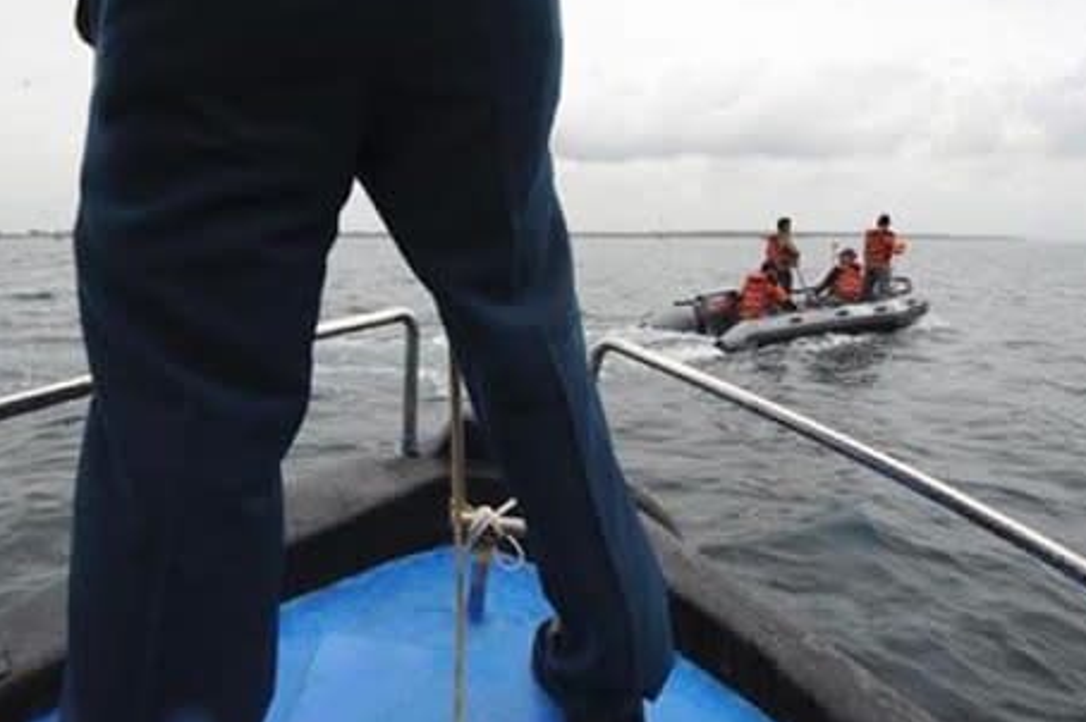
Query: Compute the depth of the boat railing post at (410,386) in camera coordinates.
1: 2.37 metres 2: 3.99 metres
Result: 1
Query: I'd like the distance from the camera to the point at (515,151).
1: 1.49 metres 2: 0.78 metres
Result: 1
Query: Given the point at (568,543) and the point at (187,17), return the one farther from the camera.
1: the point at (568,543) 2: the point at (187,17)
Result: 1
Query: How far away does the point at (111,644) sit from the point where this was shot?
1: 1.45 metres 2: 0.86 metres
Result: 1
